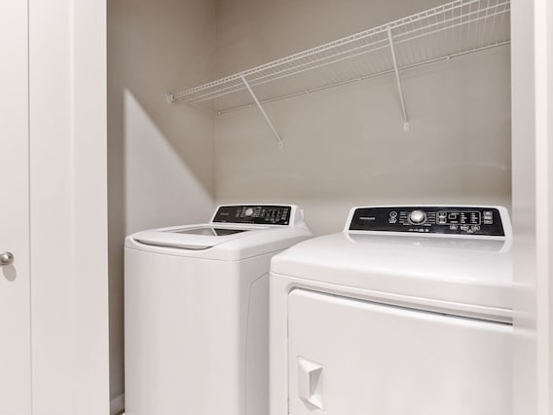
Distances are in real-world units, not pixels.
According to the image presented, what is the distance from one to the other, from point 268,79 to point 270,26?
0.37 m

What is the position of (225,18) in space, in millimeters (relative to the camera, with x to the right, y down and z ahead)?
(-380, -1393, 2233)

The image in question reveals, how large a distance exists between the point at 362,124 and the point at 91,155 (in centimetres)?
137

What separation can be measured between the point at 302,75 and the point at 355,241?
3.97 ft

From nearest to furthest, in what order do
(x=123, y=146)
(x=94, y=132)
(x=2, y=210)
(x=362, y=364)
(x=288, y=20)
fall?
(x=362, y=364), (x=2, y=210), (x=94, y=132), (x=123, y=146), (x=288, y=20)

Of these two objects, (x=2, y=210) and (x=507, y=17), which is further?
(x=507, y=17)

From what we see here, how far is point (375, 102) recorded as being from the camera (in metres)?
1.70

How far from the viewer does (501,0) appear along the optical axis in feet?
3.99

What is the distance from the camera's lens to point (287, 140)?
199 centimetres

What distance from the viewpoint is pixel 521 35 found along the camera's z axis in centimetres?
40

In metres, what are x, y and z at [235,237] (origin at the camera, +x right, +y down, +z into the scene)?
(-0.17, 0.12, 1.22)

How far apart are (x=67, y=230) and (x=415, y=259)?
120cm

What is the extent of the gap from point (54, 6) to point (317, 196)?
1.49 metres

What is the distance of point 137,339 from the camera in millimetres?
1346

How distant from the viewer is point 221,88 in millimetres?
2072

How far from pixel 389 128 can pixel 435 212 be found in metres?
0.57

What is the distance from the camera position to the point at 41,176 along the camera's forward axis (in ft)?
3.46

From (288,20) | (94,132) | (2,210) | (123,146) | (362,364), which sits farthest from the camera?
(288,20)

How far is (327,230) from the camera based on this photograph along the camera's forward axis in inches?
72.9

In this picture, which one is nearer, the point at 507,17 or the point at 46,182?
the point at 46,182

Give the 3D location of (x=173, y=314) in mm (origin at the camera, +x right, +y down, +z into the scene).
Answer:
(-417, 431, 1214)

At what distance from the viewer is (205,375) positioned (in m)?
1.13

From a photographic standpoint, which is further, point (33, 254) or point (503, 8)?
point (503, 8)
